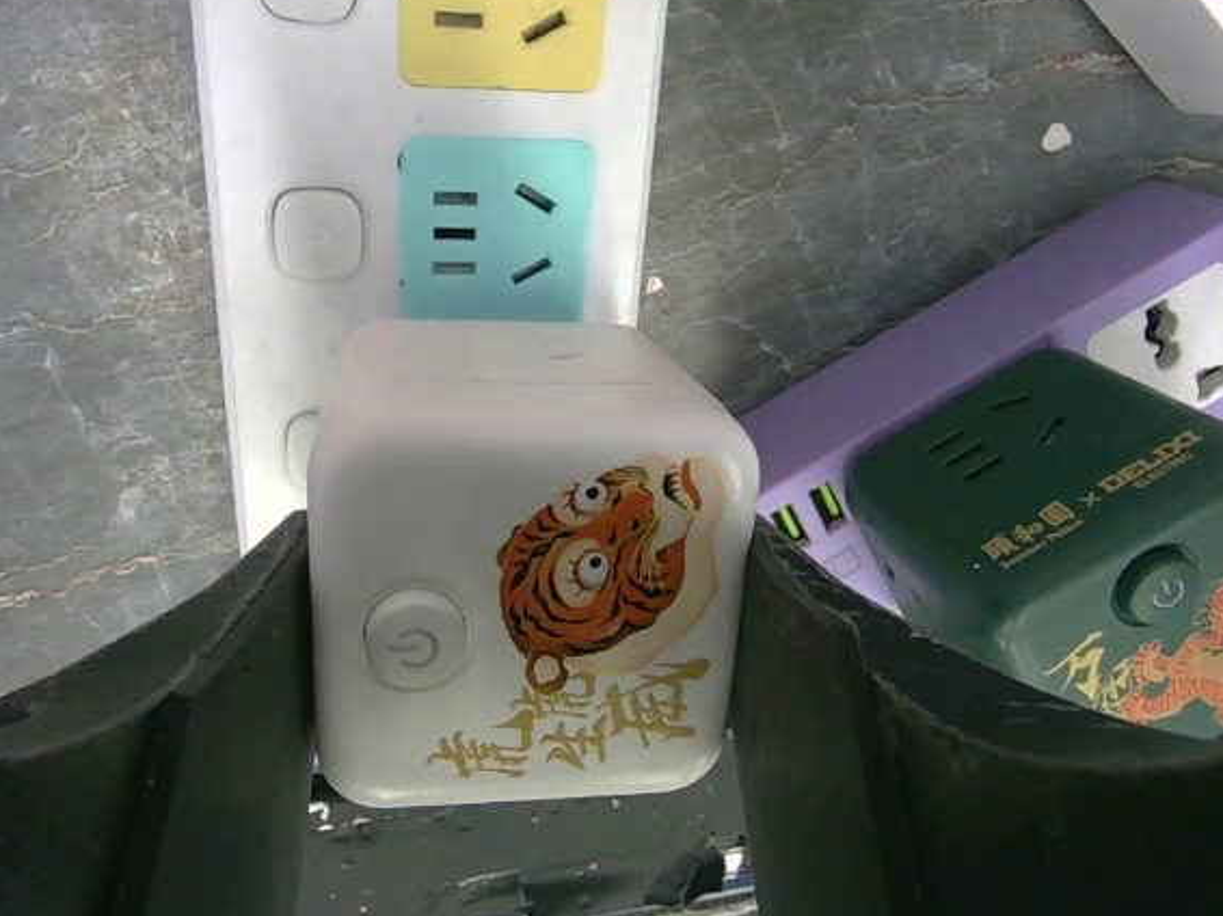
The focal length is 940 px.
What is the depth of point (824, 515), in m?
0.21
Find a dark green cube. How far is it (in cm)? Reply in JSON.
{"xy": [1085, 549], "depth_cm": 15.0}
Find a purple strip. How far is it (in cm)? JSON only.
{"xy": [1023, 312], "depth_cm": 20.5}
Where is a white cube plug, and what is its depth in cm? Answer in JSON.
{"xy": [532, 506], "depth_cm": 11.3}
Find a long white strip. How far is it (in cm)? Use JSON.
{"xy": [266, 158], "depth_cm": 15.6}
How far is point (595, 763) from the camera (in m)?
0.13
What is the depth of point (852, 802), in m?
0.09
